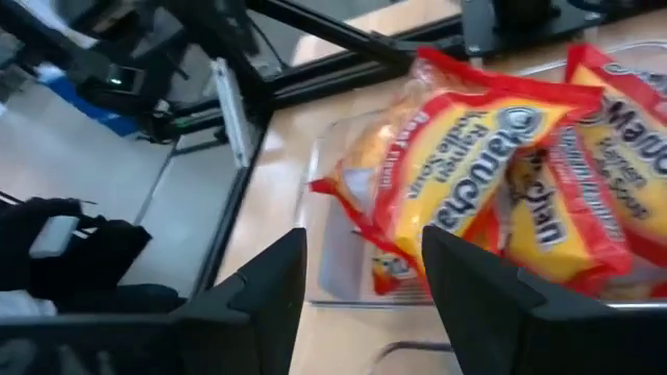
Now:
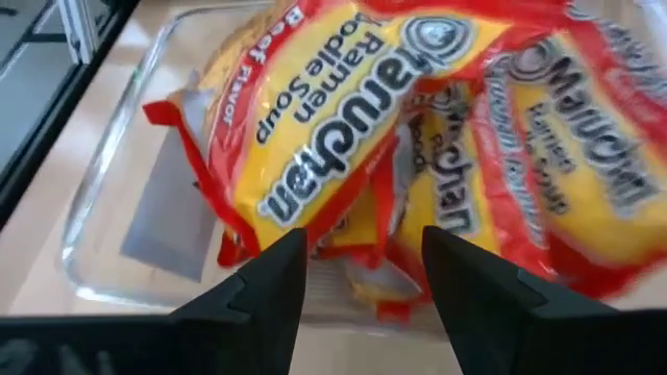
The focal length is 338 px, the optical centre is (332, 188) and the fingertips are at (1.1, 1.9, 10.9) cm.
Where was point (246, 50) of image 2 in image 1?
[391, 141]
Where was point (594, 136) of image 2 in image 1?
[657, 155]
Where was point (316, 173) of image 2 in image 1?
[456, 212]
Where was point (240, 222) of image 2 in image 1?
[399, 252]
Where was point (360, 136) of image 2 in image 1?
[482, 187]
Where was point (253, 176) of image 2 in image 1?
[409, 220]
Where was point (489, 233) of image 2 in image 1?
[574, 237]
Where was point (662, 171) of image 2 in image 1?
out of view
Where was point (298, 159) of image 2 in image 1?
[443, 205]
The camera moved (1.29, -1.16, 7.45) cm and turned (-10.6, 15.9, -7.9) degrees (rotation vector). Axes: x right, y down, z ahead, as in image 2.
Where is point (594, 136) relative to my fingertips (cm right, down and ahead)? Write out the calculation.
Match in image 1: (657, 155)
Lens distortion: small
Without the rotation = (657, 155) rotated by (10.6, -15.9, 7.9) degrees = (521, 135)
Disparity in x = 521 - 594 = -73 px
Pixels from centre = 521 - 332 = 189 px
Depth = (focal length × move right - pixels from centre × move ahead) / disparity = (338 × 1.29 - 189 × 7.45) / (-73) = (436.02 - 1408.05) / (-73) = -972.03 / (-73) = 13.3 cm
Right of the camera = (x - centre x) × depth / focal length = (594 - 332) × 13.3 / 338 = 10.3 cm
Down from the camera = (y - centre y) × depth / focal length = (136 - 188) × 13.3 / 338 = -2.0 cm
Offset = (right, down, depth) - fingertips = (10.3, -2.0, 13.3) - (1.1, 1.9, 10.9) = (9.2, -3.9, 2.4) cm
Would the fingertips close on that exact spot? no
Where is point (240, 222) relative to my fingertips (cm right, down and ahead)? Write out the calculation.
Match in image 1: (399, 252)
Lens distortion: small
Without the rotation = (399, 252) rotated by (10.6, -15.9, 7.9) degrees = (299, 190)
Disparity in x = 299 - 240 = 59 px
Pixels from centre = 299 - 332 = -33 px
Depth = (focal length × move right - pixels from centre × move ahead) / disparity = (338 × 1.29 - (-33) × 7.45) / 59 = (436.02 - (-245.85)) / 59 = 681.87 / 59 = 11.6 cm
Right of the camera = (x - centre x) × depth / focal length = (240 - 332) × 11.6 / 338 = -3.2 cm
Down from the camera = (y - centre y) × depth / focal length = (222 - 188) × 11.6 / 338 = 1.2 cm
Offset = (right, down, depth) - fingertips = (-3.2, 1.2, 11.6) - (1.1, 1.9, 10.9) = (-4.3, -0.7, 0.7) cm
Would the fingertips close on that exact spot? maybe
